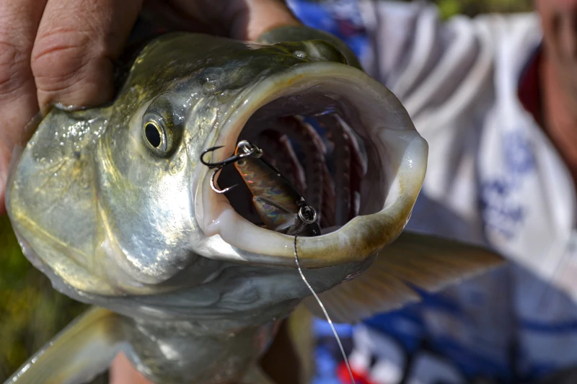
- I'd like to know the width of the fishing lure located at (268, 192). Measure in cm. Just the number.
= 1.2
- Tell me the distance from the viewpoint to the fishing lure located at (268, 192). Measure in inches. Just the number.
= 10.5
